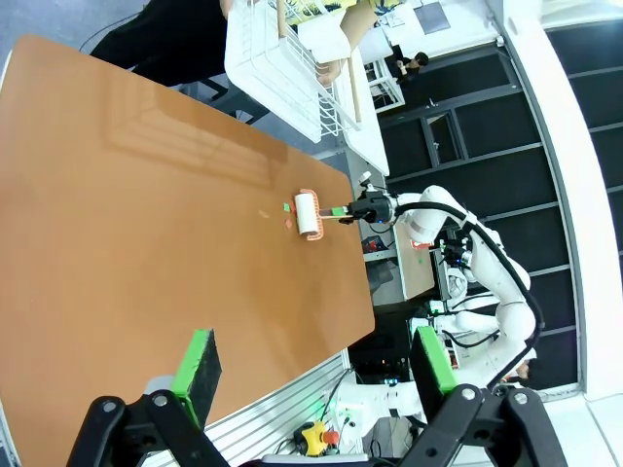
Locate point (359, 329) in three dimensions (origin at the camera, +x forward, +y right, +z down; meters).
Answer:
(1.139, 0.161, 0.301)

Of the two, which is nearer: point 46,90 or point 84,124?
point 46,90

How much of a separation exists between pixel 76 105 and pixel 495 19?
450.1 cm

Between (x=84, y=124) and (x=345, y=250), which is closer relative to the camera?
(x=84, y=124)

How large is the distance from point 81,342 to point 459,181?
13.244 feet

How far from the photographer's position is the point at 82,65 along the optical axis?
0.406 metres

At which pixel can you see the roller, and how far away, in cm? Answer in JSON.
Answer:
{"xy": [305, 213], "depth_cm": 88.6}

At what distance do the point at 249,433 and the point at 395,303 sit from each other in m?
1.909

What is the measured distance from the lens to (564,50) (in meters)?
2.993

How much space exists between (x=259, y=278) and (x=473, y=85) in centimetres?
406.4

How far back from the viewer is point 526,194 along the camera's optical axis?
344.7 cm

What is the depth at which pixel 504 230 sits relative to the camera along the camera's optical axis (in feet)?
11.725

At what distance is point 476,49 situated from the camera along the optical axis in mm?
3587

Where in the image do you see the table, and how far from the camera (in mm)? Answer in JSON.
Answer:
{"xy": [147, 243], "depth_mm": 484}

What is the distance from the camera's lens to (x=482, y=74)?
3.596m

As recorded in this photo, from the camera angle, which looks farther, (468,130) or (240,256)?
(468,130)

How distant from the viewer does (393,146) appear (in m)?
4.110

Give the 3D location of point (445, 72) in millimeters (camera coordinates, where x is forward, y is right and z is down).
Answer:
(3797, 1648, -2044)

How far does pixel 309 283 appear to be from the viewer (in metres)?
0.895
